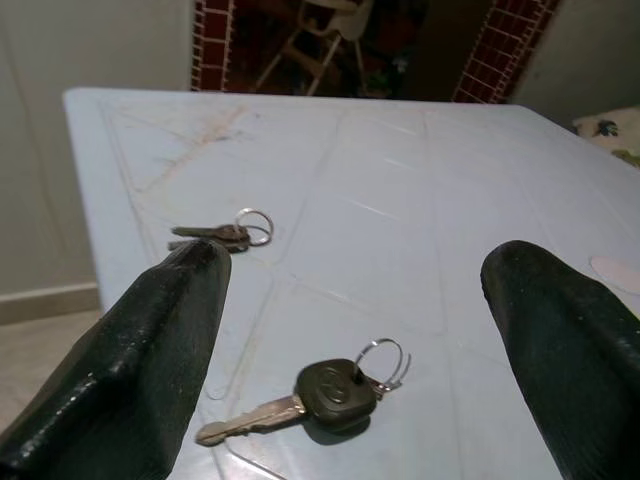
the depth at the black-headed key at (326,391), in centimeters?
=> 18.2cm
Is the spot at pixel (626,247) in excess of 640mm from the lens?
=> No
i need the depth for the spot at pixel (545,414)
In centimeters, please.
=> 7.6cm
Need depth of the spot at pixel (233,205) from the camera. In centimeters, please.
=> 29.7cm
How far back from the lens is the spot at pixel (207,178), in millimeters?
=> 319mm
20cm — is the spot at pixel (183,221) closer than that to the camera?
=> No
